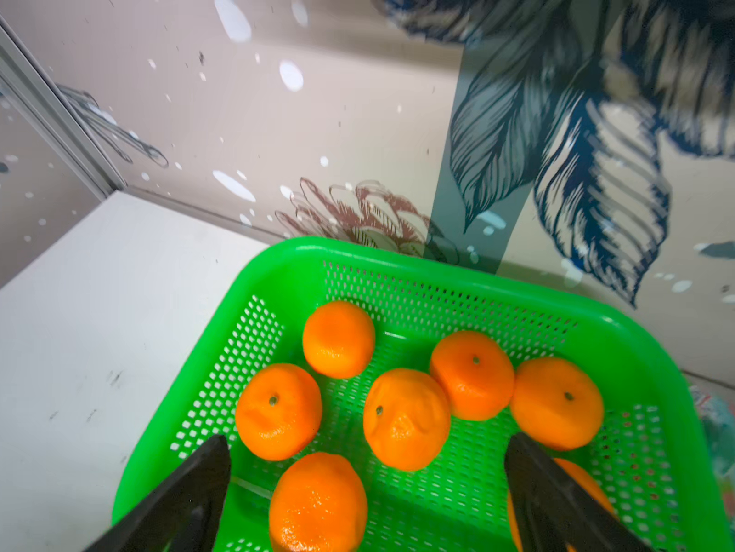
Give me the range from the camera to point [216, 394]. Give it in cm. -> 26.5
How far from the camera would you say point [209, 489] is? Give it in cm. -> 8.4
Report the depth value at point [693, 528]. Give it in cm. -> 19.2
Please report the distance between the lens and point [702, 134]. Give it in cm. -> 20.6
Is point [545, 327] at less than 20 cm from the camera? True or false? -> False.
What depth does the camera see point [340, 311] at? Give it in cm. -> 31.0
